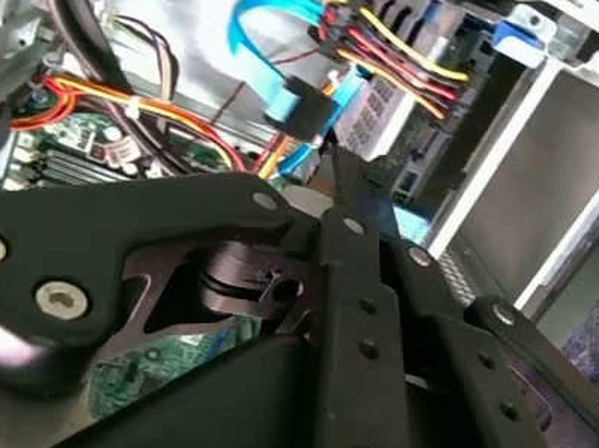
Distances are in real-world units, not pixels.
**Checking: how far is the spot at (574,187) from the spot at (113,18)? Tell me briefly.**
Somewhere around 9.1 inches.

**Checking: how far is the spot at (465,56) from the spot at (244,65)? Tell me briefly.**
Somewhere around 3.3 inches.

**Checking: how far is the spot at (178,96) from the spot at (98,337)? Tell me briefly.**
Somewhere around 12.0 inches.

